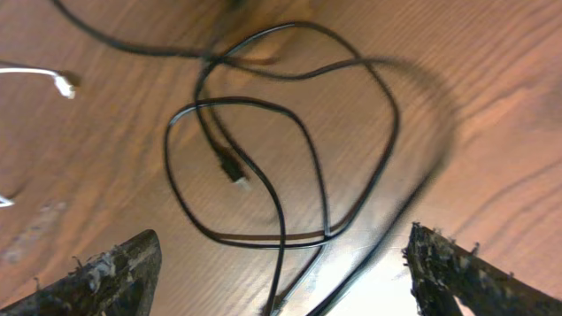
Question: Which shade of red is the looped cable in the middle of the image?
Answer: The looped cable is black, not red.

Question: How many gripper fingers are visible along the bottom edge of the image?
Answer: Two gripper fingers are visible along the bottom edge.

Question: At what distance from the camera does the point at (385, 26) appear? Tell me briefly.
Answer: Around 0.251 m.

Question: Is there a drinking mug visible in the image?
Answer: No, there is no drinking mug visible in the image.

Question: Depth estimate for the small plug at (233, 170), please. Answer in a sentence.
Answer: It's roughly 0.262 m from the lens.

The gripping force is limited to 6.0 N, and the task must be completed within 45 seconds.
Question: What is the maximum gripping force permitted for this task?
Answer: The maximum permitted gripping force is 6.0 N.

